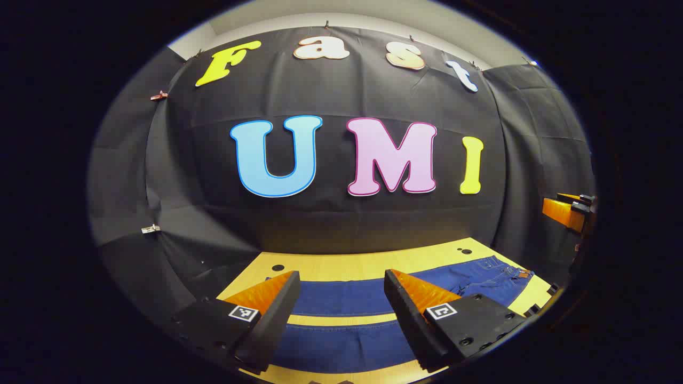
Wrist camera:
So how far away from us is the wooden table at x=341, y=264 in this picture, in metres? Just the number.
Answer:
0.62
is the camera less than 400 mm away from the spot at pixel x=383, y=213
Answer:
no
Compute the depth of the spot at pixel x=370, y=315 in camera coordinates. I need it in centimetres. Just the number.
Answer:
32
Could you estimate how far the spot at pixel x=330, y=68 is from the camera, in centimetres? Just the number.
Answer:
49
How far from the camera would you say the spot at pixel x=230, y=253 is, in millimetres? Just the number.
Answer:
625
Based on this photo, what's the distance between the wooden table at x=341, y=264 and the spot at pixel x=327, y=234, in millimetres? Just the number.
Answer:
148
